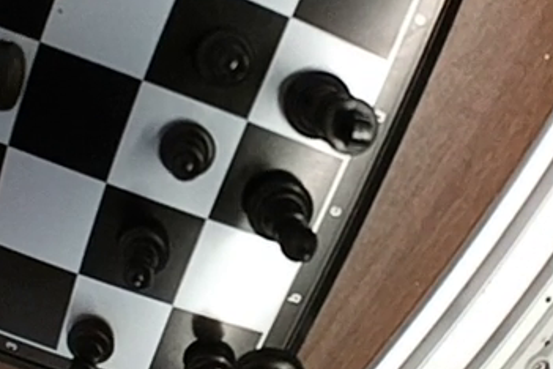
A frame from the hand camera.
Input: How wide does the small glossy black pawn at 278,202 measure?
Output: 1.7 cm.
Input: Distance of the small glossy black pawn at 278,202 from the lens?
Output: 14.6 cm.
